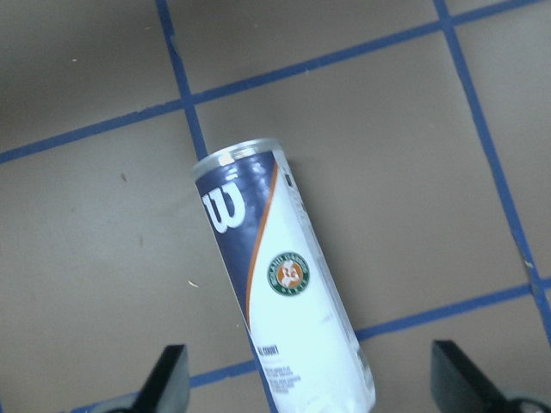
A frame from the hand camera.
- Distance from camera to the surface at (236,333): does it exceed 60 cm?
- Nope
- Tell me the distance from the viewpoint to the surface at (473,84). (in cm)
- 34.9 cm
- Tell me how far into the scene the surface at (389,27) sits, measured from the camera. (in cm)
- 35.6 cm
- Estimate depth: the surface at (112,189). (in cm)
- 35.8 cm
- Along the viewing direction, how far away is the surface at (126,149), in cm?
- 36.0 cm
